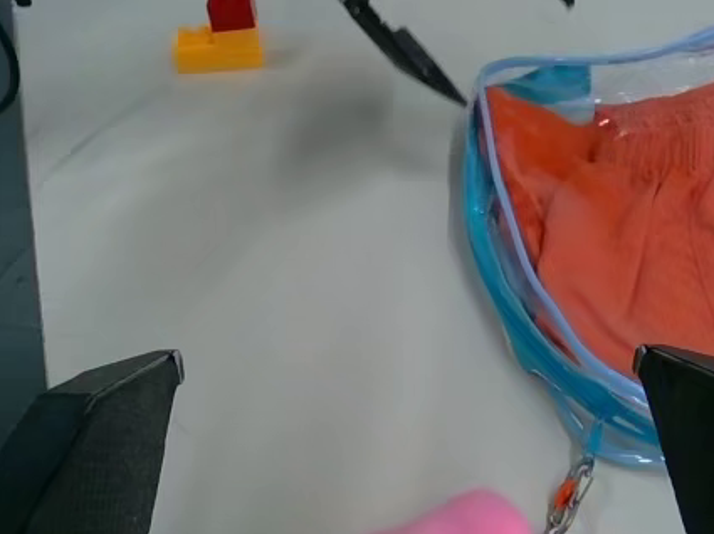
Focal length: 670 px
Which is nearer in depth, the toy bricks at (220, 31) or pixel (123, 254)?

Pretty sure it's pixel (123, 254).

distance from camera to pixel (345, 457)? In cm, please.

24.7cm or so.

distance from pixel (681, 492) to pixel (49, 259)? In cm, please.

Looks like 32.5cm.

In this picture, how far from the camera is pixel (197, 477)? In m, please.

About 0.244m from the camera.

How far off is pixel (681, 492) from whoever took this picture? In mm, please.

Pixel (681, 492) sits about 86mm away.

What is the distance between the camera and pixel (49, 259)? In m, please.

Estimated at 0.340m.

